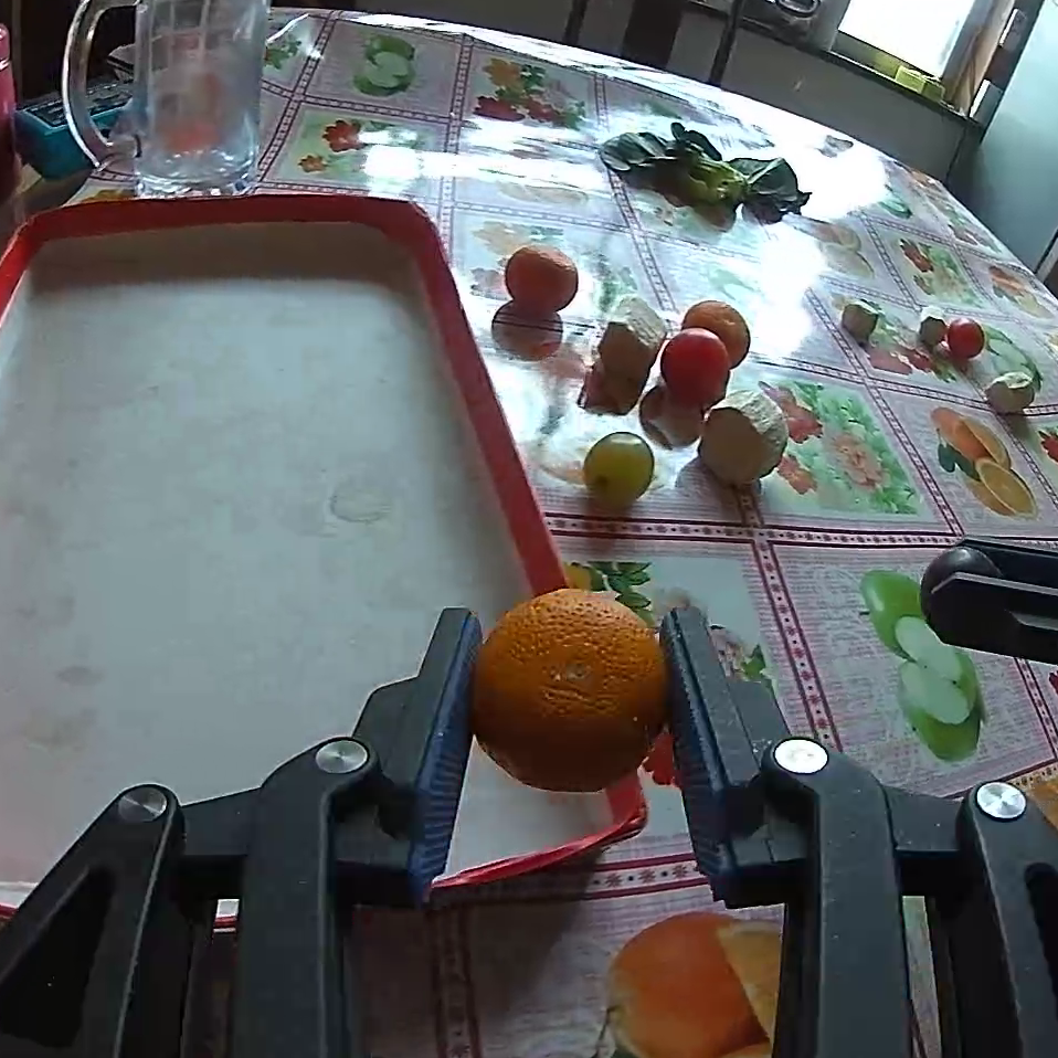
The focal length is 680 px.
To reach the smooth red tomato at (x=697, y=362), does the red-rimmed white tray at (x=212, y=457) need to go left or right, judging by the image? right
Is the 0.016 m finger gap too small to fit the smooth red tomato at (x=697, y=362)? yep
